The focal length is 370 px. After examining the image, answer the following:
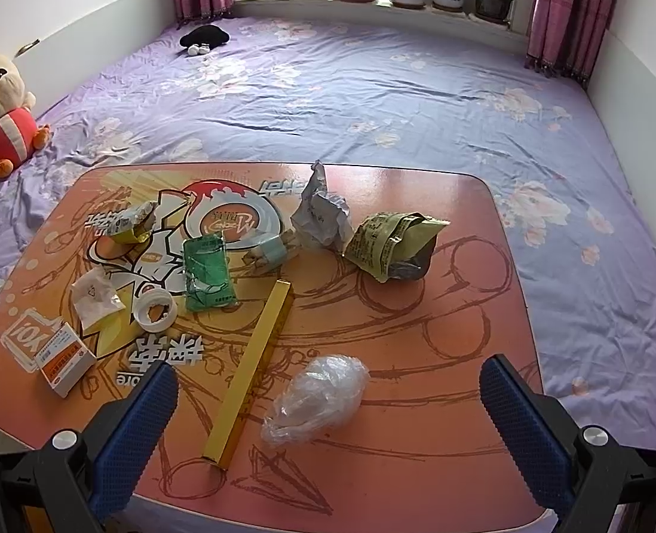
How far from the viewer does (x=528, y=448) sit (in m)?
0.078

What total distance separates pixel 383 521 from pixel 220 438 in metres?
0.121

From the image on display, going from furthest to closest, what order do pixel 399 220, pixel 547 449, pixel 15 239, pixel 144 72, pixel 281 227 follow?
pixel 144 72
pixel 15 239
pixel 281 227
pixel 399 220
pixel 547 449

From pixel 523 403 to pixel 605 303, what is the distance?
68.2 centimetres

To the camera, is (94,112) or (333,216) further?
(94,112)

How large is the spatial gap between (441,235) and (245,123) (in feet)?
2.637

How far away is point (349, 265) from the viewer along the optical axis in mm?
334

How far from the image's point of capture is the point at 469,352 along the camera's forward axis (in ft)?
0.897

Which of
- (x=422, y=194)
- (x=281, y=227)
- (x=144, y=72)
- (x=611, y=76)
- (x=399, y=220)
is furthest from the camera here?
(x=144, y=72)

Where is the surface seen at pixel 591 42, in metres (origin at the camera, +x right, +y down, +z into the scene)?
(1.102, -0.931, 1.020)

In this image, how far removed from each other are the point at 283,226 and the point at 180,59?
1.445 m

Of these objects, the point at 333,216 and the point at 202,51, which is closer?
the point at 333,216

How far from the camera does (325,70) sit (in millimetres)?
1206

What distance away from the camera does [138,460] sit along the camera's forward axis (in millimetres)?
82

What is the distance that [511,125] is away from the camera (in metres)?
0.999

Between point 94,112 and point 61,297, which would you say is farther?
point 94,112

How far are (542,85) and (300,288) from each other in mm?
1443

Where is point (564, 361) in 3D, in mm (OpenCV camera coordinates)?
(397, 162, 511)

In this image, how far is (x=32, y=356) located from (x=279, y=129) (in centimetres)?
83.9

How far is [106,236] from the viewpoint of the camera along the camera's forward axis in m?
0.366

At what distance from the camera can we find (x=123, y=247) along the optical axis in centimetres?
35.4

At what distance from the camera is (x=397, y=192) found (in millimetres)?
403

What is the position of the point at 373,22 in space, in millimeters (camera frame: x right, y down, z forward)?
(213, -1164, 1468)
